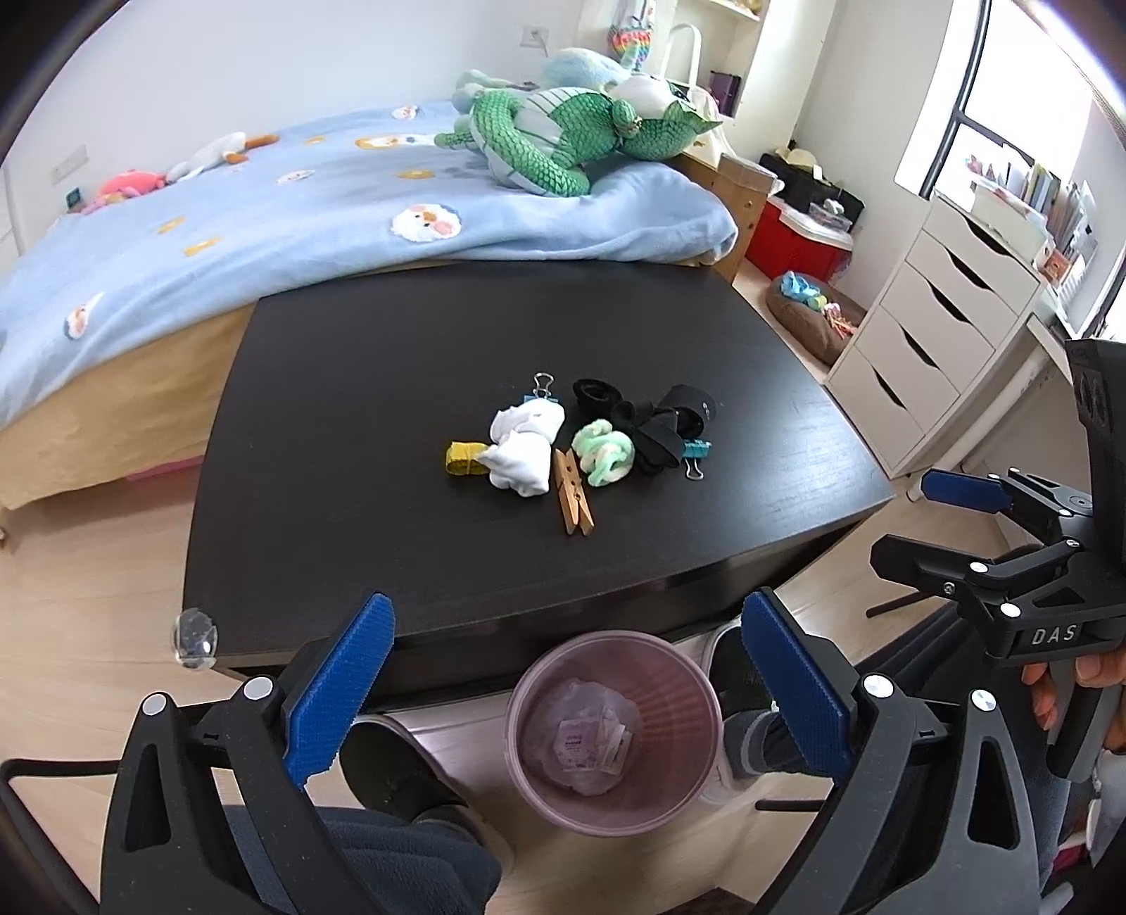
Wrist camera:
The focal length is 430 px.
<question>Moving the green plush toy toward the wooden clothespin: up or down, as seen in the picture?
(a) down
(b) up</question>
<answer>a</answer>
<question>In camera terms, the target is the white sock near <521, 451>: what left/right, up/down and forward/back move should the green plush toy near <564, 134> make to get there?
(a) left: 22 mm, up: 452 mm, back: 201 mm
(b) right: 22 mm, down: 452 mm, back: 201 mm
(c) left: 22 mm, down: 452 mm, back: 201 mm
(d) right: 22 mm, up: 452 mm, back: 201 mm</question>
<answer>c</answer>
<question>In the image, should the green scrunchie move up or down to reach the green plush toy?
(a) up
(b) down</question>
<answer>a</answer>
<question>Find the white sock in the image. Is the teal binder clip to the right or left of it?
(a) right
(b) left</question>
<answer>a</answer>
<question>Direction in the image for moving the pink waste bin near <662, 669> to the teal binder clip? Select up or down.
(a) down
(b) up</question>
<answer>b</answer>
<question>Toward the green plush toy: does the teal binder clip go closer to the camera or farther from the camera?
(a) closer
(b) farther</question>
<answer>b</answer>
<question>Is the green scrunchie more than 90 mm wide from edge to edge?
(a) Yes
(b) No</question>
<answer>b</answer>
<question>Camera-relative depth: does the green scrunchie move closer or farther to get to the green plush toy?
(a) closer
(b) farther</question>
<answer>b</answer>
